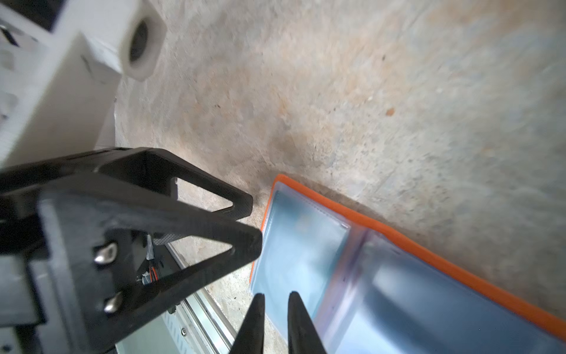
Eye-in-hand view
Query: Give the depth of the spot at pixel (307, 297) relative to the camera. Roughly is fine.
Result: 0.13 m
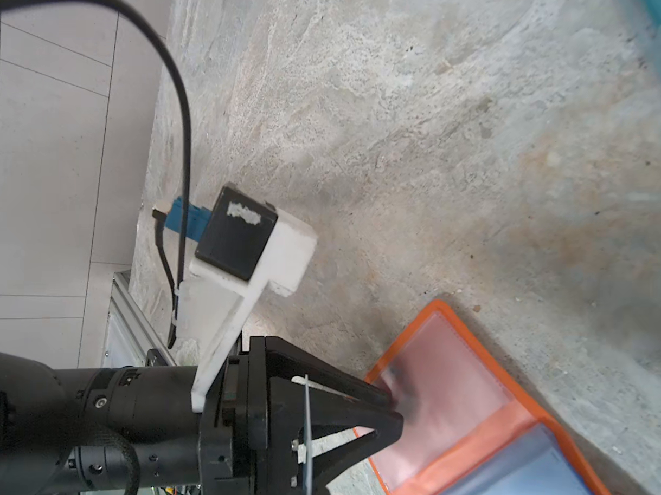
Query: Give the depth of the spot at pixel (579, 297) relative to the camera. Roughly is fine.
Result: 0.16 m
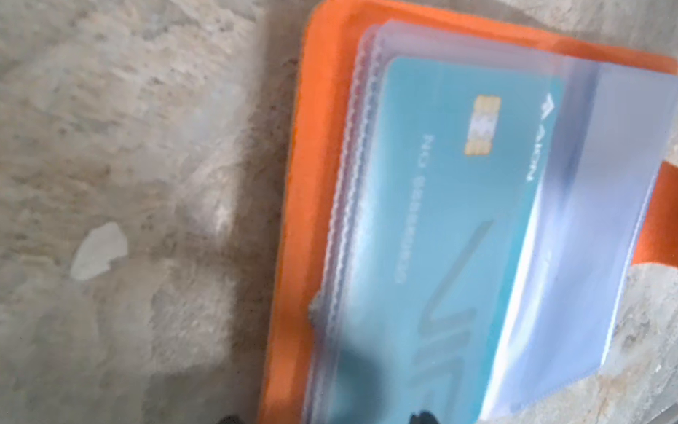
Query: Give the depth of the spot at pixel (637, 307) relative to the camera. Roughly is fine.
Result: 0.22 m
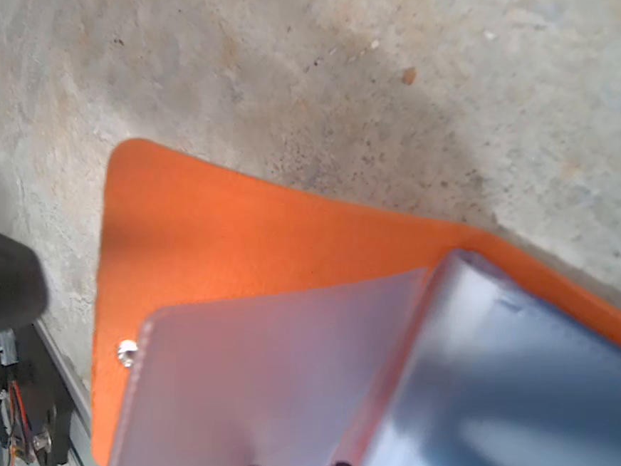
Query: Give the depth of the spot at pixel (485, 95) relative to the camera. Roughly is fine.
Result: 0.10 m
